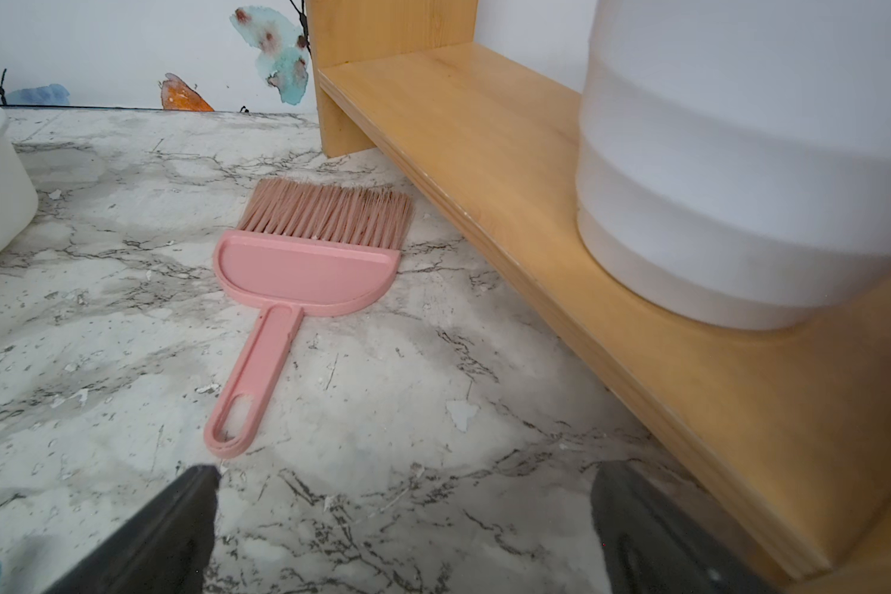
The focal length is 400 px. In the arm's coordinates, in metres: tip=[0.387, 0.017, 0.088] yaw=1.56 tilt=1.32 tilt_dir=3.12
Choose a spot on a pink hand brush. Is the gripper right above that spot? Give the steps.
Pink hand brush: pixel (312, 267)
Where the gripper would land: (391, 588)
Gap right in the picture ≈ -0.054 m
Gap up in the picture ≈ 0.153 m
Picture right, in the arm's axes = (cos(yaw), sin(yaw)) = (cos(1.56), sin(1.56)) = (0.011, 1.000)
Picture up, in the arm's axes = (-sin(yaw), cos(yaw)) = (-1.000, 0.011)
Move = gap right * picture right + gap up * picture up = -0.054 * (0.011, 1.000) + 0.153 * (-1.000, 0.011) = (-0.154, -0.052) m
Goal = tip + move = (0.387, 0.017) + (-0.154, -0.052) = (0.233, -0.035) m
Length of the move = sqrt((-0.154)^2 + (-0.052)^2) = 0.163 m
Lined up (within 0.02 m)? 0.163 >= 0.02, so no
